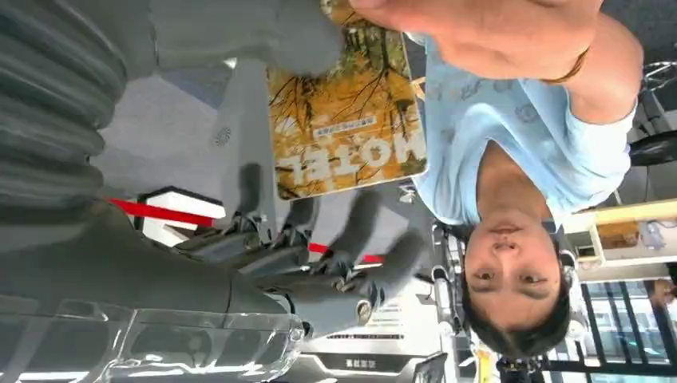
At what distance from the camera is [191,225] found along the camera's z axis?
138.5 centimetres
